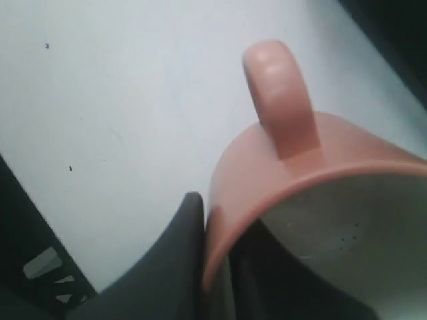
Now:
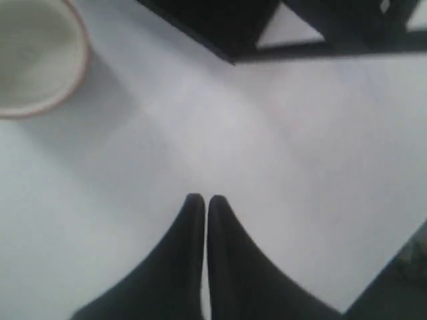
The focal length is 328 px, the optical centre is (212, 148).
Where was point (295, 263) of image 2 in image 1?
out of view
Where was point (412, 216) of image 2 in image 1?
out of view
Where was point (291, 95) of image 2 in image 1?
out of view
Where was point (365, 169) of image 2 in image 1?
out of view
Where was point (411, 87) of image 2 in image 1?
out of view
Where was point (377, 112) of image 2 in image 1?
out of view
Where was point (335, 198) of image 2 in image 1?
out of view
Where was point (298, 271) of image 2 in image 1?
out of view
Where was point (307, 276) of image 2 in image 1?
out of view
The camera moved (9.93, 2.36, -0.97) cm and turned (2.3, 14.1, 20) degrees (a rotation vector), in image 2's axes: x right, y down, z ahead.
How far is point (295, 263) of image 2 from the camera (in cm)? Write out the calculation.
Match in image 1: out of view, so can't triangulate
Depth ≈ 40.3 cm
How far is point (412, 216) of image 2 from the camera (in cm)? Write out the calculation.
Match in image 1: out of view, so can't triangulate
Depth ≈ 46.9 cm
